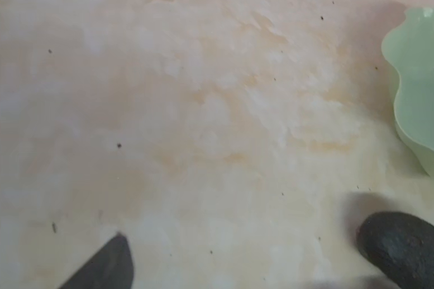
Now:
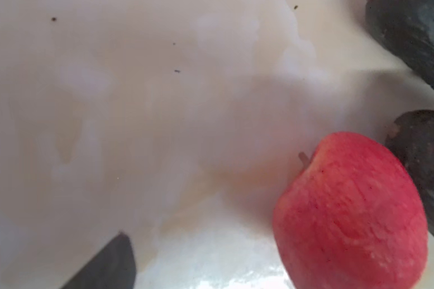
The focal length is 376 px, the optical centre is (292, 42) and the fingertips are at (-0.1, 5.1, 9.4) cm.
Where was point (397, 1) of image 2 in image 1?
[371, 235]
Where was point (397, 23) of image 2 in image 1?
[372, 247]
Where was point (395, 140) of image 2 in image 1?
out of view
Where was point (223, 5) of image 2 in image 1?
[284, 240]
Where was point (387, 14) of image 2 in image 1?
[367, 242]
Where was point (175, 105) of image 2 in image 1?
out of view
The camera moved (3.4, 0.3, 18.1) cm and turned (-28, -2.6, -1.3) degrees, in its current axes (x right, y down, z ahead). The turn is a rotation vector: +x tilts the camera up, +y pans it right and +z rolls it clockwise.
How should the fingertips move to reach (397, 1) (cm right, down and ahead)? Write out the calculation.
Same point in image 1: (371, 235)
Lens distortion: small, but non-square pixels can throw off triangulation
Estimated depth: about 14.6 cm
Right of the camera = (x - centre x) * depth / focal length = (397 - 292) * 14.6 / 376 = 4.1 cm
Down from the camera = (y - centre y) * depth / focal length = (1 - 42) * 14.6 / 376 = -1.6 cm
Offset = (right, down, depth) - fingertips = (4.1, -1.6, 14.6) - (-0.1, 5.1, 9.4) = (4.2, -6.7, 5.2) cm
Between the fingers? no
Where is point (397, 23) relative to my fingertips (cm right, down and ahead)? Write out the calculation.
Same point in image 1: (372, 247)
Lens distortion: small, but non-square pixels can throw off triangulation
Estimated depth: about 14.9 cm
Right of the camera = (x - centre x) * depth / focal length = (397 - 292) * 14.9 / 376 = 4.2 cm
Down from the camera = (y - centre y) * depth / focal length = (23 - 42) * 14.9 / 376 = -0.8 cm
Offset = (right, down, depth) - fingertips = (4.2, -0.8, 14.9) - (-0.1, 5.1, 9.4) = (4.3, -5.9, 5.5) cm
Between the fingers? no
